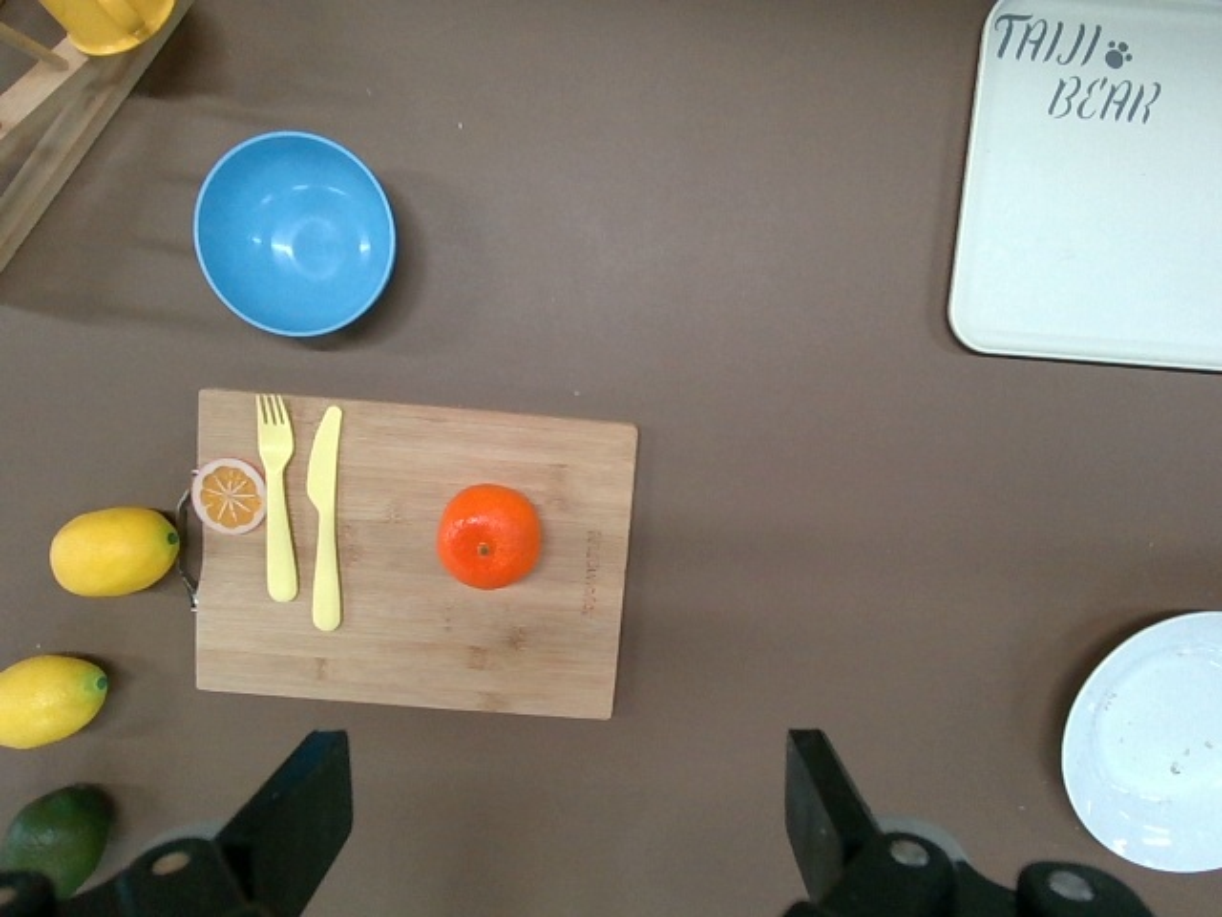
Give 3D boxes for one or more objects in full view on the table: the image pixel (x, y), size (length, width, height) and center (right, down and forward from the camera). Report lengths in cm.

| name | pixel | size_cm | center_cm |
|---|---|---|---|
| yellow lemon | [125, 551] | [7.6, 6.1, 6.0] | [-35.7, 6.5, 54.8] |
| blue bowl | [294, 234] | [13.2, 12.7, 4.7] | [-22.0, -15.7, 53.2] |

